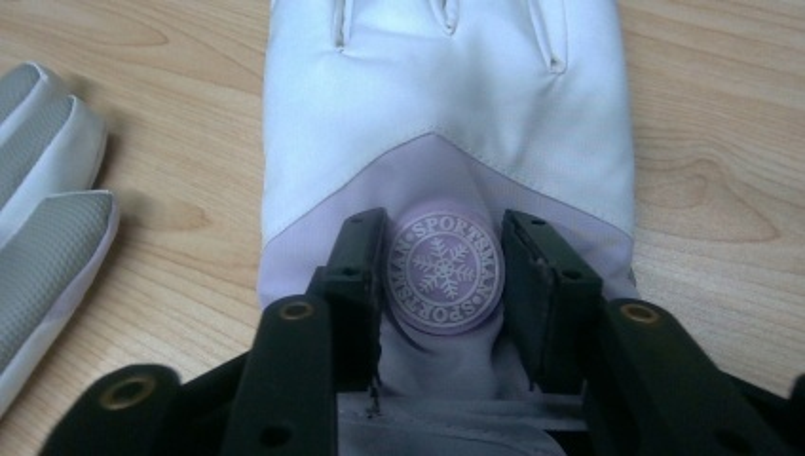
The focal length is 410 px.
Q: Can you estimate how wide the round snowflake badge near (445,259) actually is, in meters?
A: ~0.025 meters.
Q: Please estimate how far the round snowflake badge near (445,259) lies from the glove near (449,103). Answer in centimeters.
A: ~4.1 centimeters.
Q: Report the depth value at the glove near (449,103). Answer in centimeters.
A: ~10.5 centimeters.
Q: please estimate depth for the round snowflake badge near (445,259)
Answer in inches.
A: ~3.6 inches.
